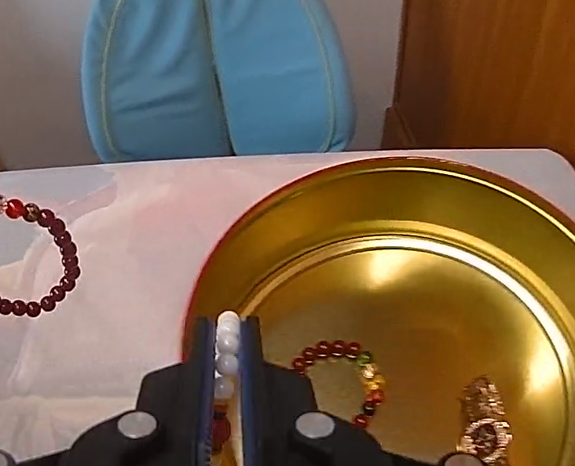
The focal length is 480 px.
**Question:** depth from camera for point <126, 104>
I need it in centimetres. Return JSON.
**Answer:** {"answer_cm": 69.3}

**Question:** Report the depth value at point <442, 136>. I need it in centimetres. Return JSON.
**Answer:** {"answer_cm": 87.1}

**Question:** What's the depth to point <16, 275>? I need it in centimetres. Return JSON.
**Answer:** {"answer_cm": 35.3}

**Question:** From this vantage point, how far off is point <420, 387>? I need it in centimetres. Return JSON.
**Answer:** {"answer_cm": 28.9}

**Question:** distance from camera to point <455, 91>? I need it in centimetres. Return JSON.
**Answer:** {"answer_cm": 78.6}

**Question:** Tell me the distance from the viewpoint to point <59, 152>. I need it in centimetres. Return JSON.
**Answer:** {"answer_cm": 115.4}

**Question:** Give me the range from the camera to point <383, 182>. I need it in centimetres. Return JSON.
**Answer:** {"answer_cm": 32.9}

